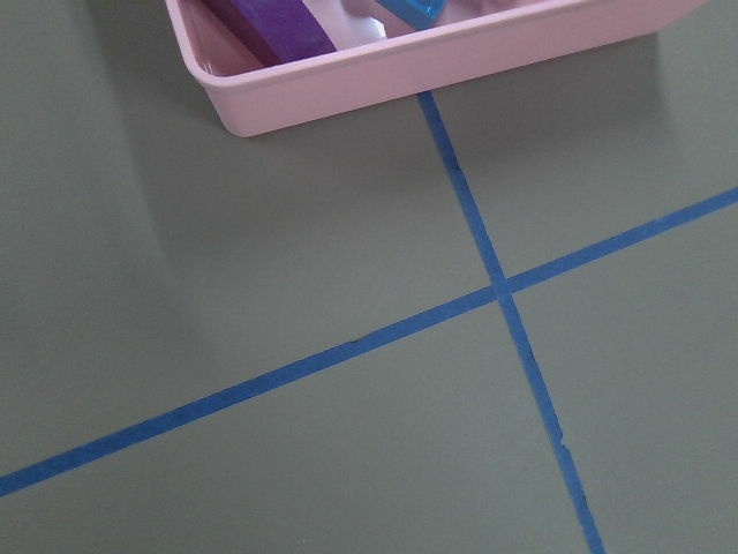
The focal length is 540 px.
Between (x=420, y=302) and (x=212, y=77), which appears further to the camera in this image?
(x=420, y=302)

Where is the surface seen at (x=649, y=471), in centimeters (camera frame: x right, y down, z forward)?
(18.1, 12.4, 34.6)

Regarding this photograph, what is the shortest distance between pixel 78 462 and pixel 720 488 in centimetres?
39.7

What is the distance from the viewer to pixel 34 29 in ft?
0.98

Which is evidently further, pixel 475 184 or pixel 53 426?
pixel 475 184

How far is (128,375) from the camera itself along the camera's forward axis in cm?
29.6

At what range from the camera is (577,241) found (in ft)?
1.14

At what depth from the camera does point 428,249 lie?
330 millimetres

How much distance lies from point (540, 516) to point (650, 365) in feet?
0.40

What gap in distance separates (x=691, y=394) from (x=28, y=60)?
17.84 inches

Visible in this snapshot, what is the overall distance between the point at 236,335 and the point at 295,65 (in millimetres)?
155

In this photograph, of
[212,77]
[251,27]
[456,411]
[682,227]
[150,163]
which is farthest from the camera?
[682,227]

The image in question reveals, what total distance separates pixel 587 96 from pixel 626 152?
46 millimetres

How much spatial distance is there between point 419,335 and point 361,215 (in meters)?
0.08

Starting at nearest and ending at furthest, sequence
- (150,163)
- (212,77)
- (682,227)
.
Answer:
(212,77), (150,163), (682,227)

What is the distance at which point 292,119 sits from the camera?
11.63 inches

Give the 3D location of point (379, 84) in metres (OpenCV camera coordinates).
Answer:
(0.005, -0.102, 0.279)

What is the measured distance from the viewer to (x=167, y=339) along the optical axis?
11.85 inches

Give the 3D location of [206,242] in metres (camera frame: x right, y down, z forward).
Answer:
(-0.093, -0.021, 0.308)

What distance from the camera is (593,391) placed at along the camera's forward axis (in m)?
0.34

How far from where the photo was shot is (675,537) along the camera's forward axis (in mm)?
346

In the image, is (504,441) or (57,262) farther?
(504,441)

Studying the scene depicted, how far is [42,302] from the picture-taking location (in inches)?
11.47
